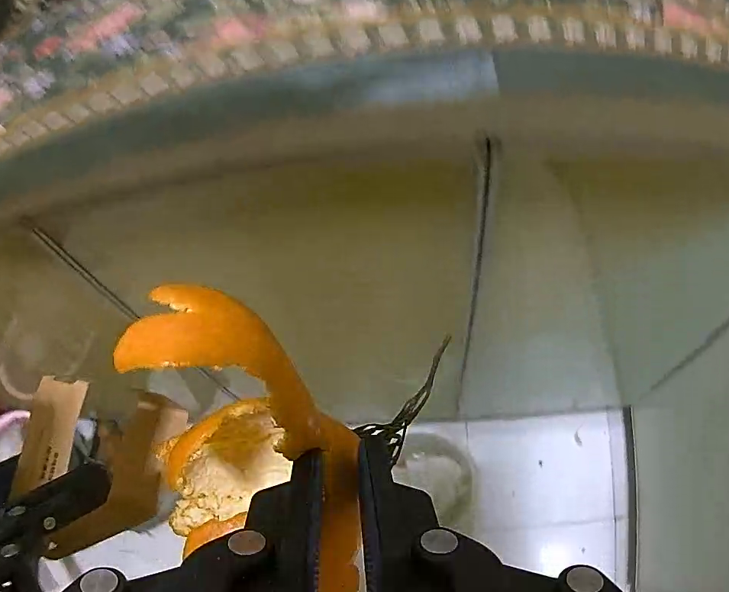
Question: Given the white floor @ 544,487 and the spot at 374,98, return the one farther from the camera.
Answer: It's the white floor @ 544,487.

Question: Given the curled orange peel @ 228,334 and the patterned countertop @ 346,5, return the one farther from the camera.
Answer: It's the patterned countertop.

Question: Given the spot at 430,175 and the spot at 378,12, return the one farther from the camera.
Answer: It's the spot at 430,175.

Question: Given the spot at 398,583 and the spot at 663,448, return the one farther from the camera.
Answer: It's the spot at 663,448.

